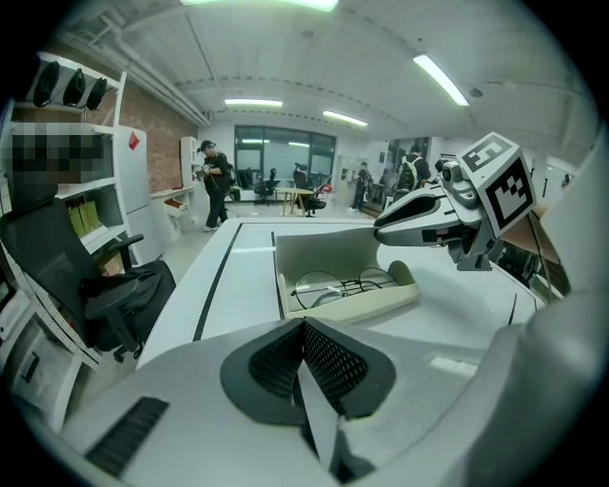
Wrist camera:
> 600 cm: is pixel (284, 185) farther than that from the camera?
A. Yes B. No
B.
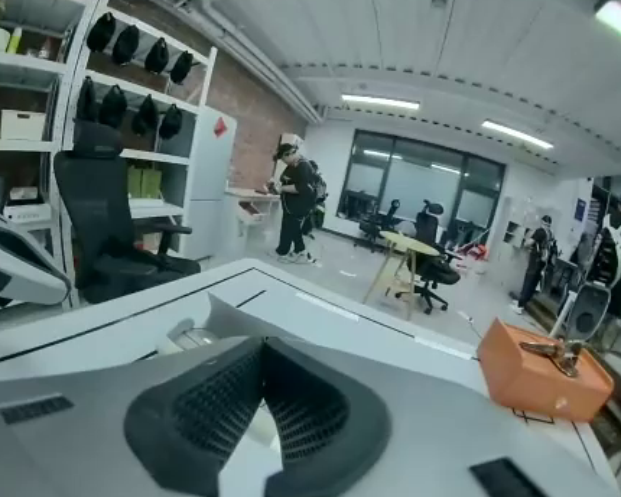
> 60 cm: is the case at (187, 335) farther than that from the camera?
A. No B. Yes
A.
